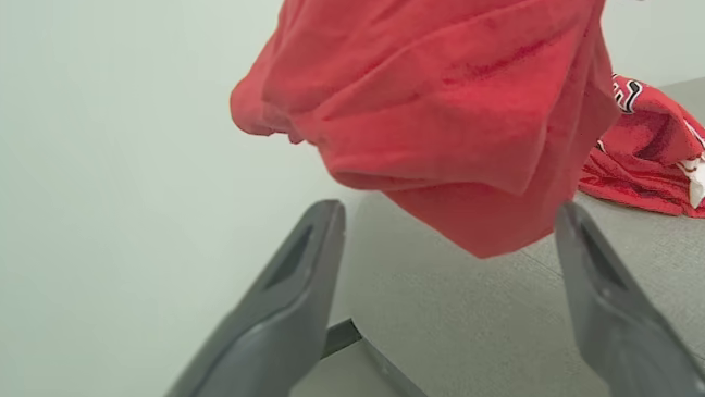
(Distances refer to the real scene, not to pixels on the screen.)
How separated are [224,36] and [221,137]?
106 mm

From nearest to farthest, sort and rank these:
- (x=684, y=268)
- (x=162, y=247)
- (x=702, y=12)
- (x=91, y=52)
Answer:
(x=684, y=268) → (x=91, y=52) → (x=162, y=247) → (x=702, y=12)

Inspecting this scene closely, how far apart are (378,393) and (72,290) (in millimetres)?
390

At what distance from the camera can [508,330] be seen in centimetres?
46.5

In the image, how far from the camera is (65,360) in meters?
0.61

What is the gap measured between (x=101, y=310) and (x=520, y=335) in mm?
440

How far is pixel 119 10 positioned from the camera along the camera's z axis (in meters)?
0.49

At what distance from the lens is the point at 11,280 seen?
1.783ft

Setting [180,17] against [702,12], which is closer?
[180,17]

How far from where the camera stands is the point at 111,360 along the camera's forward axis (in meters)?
0.64

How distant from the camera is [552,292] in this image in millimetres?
431

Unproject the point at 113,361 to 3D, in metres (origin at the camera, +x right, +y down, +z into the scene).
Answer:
(-0.265, 0.184, 0.640)

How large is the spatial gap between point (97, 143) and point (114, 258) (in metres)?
0.13

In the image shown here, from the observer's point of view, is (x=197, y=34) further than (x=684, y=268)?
Yes

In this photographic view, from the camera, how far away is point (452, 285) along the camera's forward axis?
51.8 centimetres

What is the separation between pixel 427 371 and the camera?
57.5cm

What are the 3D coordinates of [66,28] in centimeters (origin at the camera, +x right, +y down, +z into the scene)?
(-23.6, -14.2, 48.1)

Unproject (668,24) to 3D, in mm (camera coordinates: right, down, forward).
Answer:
(626, -349, 958)

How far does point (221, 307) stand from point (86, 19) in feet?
1.18

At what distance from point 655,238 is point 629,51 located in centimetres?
62.7

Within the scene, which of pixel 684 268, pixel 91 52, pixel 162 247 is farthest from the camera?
pixel 162 247

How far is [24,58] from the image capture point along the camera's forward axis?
1.555ft

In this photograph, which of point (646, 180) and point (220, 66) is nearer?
point (646, 180)
